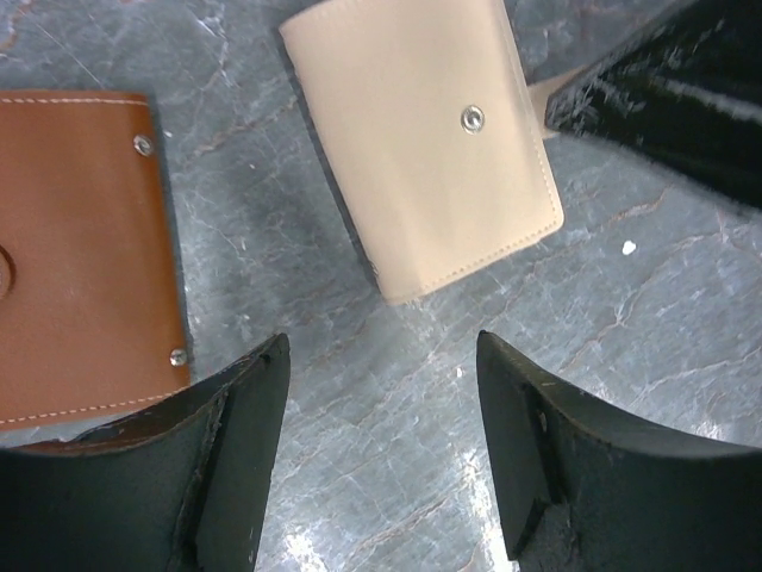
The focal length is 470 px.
Question: To keep clear of the brown wallet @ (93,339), should the operator jog the gripper to the left or right, as seen in the camera image?
Answer: right

Question: If the robot was trying to centre the brown wallet, did its aim overshoot to the right?
Answer: yes

